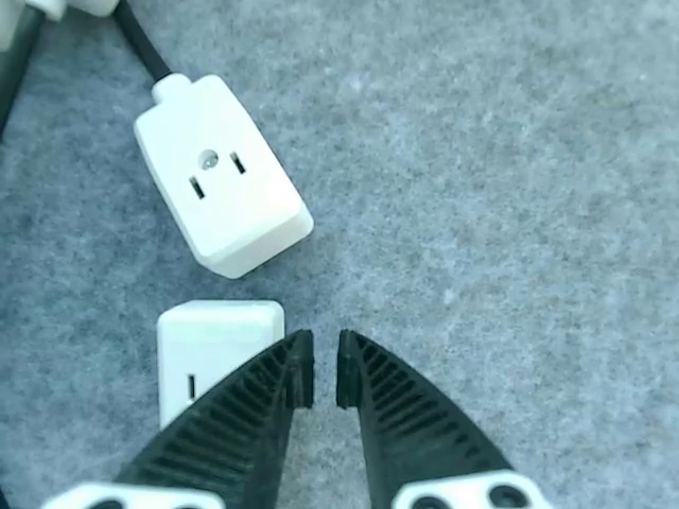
Guess how far point (646, 440) is from the lens. Round it.
Answer: 6 inches
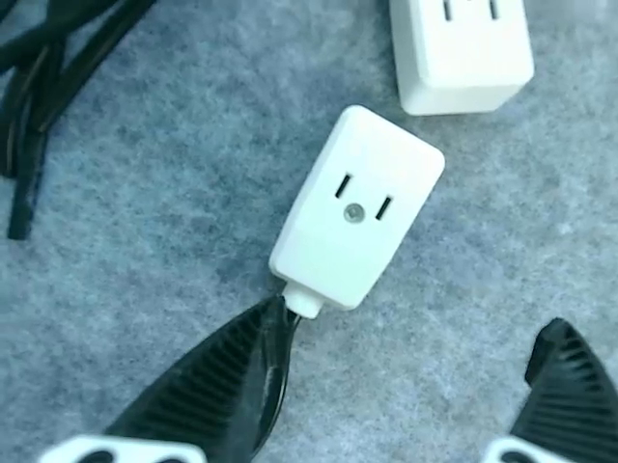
Guess how far point (228, 138) is from the lens. Round it.
Answer: 5 inches
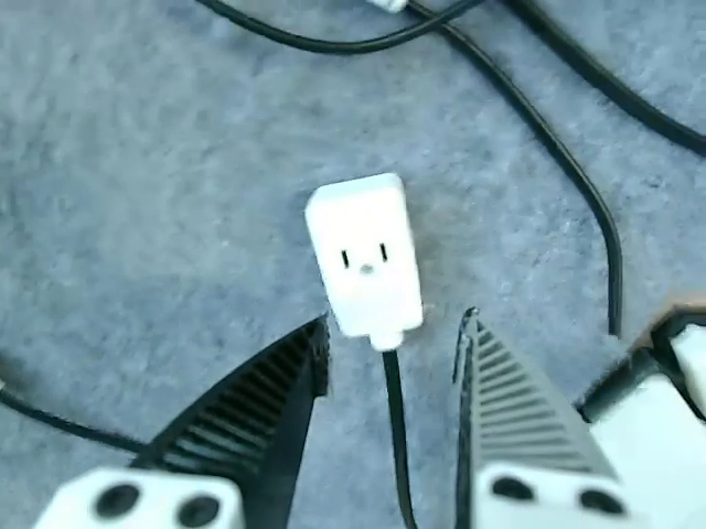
Guess how far point (702, 285) is from the lens. Round it.
Answer: 7 inches
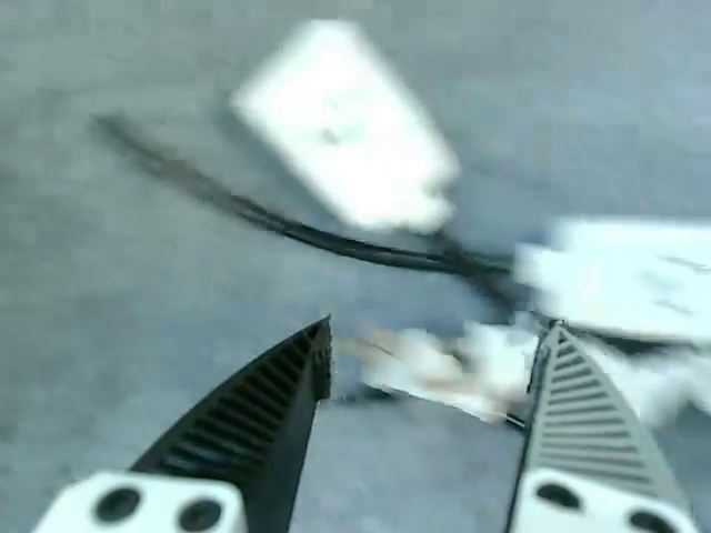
Guess how far point (107, 390) is from the lens. Round it.
Answer: 8 inches
